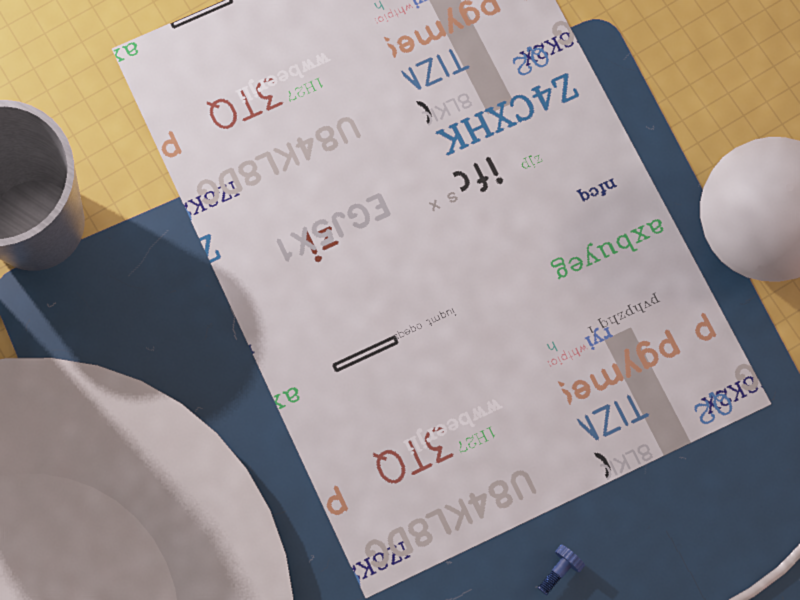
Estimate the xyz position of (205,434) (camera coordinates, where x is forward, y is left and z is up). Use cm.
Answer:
(76.9, 8.9, -6.2)

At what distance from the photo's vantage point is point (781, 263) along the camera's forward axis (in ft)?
2.472

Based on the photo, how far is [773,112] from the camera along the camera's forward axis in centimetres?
82.2

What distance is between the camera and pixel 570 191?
0.812 metres

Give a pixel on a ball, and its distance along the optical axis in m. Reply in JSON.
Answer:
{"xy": [756, 209], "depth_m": 0.745}

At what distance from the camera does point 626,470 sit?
77.9 centimetres

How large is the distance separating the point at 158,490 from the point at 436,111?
0.746 ft

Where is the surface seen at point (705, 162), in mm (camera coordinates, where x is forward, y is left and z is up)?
(816, -149, 67)

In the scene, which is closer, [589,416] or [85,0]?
[589,416]

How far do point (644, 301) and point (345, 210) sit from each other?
0.150 metres

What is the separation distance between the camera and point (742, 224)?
0.749m

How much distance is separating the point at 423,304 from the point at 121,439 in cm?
15.5

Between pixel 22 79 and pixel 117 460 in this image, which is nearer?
pixel 117 460

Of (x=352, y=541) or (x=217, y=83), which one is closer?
(x=352, y=541)

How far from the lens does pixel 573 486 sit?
0.778 m

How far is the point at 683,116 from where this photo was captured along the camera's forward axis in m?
0.822

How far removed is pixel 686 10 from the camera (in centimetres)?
83.6

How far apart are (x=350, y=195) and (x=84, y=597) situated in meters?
0.226
